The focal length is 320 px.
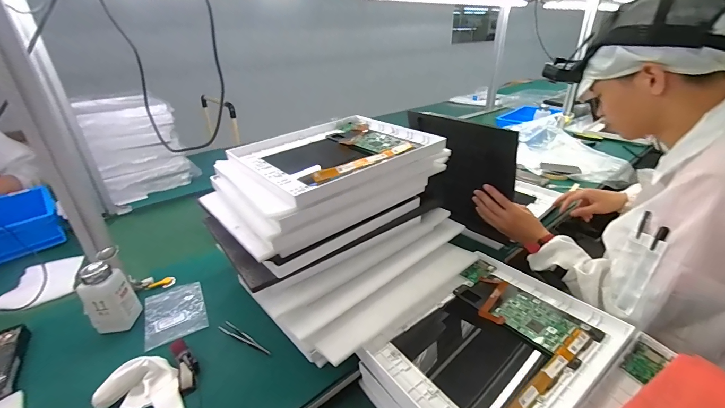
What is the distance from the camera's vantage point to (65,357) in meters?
0.515

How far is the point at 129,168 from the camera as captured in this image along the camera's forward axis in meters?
0.991

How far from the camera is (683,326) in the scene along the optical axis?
513 mm

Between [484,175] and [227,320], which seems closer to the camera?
[227,320]

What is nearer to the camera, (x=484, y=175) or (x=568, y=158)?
(x=484, y=175)

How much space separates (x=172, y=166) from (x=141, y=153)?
0.093 meters

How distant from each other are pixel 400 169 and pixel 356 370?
1.042 ft

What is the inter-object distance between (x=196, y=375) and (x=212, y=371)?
0.021 m

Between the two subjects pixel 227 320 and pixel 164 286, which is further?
pixel 164 286

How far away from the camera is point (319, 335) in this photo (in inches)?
17.49

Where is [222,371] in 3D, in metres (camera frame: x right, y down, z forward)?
(-0.209, 0.251, 0.485)

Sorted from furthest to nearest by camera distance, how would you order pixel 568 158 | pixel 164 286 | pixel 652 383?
1. pixel 568 158
2. pixel 164 286
3. pixel 652 383

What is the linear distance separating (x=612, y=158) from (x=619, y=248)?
78.9 cm

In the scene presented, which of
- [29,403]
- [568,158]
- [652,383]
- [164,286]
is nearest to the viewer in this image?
[652,383]

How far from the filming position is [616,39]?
21.39 inches

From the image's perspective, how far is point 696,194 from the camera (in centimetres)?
45.0

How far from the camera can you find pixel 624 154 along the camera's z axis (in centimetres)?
125.6

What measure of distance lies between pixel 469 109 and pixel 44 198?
207.0 cm

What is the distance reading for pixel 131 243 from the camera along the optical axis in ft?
3.192

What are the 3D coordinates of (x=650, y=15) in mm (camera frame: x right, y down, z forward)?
(449, -293, 505)

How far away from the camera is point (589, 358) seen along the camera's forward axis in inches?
16.30

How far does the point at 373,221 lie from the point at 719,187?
0.474m

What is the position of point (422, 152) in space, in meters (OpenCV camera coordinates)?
(0.101, -0.086, 0.544)
